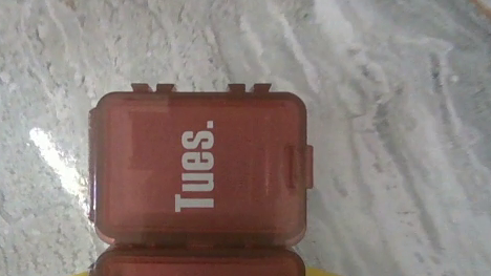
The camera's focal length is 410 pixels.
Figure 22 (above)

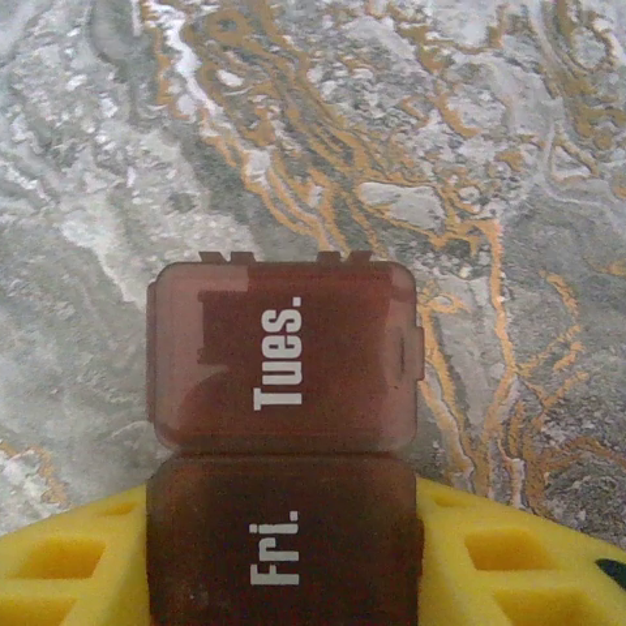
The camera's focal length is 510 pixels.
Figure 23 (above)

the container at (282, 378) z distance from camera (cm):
7.4
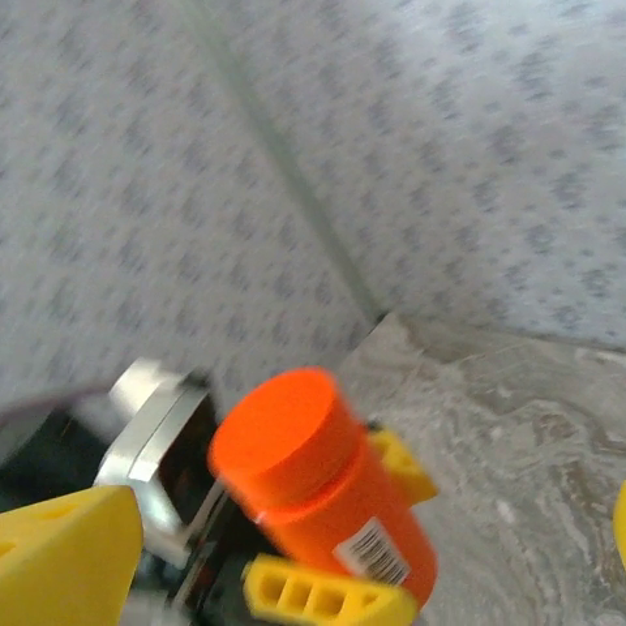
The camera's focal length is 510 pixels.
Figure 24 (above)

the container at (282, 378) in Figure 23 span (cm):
4.0
